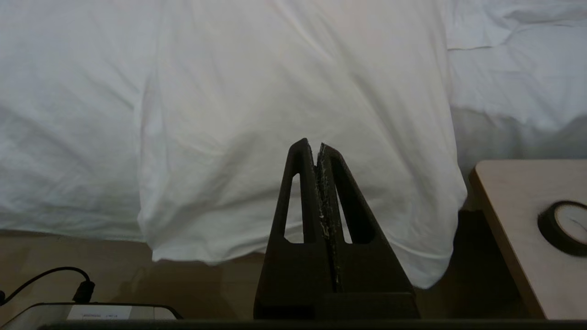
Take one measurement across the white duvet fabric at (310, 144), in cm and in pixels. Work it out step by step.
Physical size ~ 34.9 cm
Endpoints: (140, 144), (454, 144)
Size in the image = 454 - 140 = 314 px
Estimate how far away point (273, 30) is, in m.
0.314
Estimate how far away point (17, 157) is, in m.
0.371
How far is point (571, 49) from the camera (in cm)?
38.6
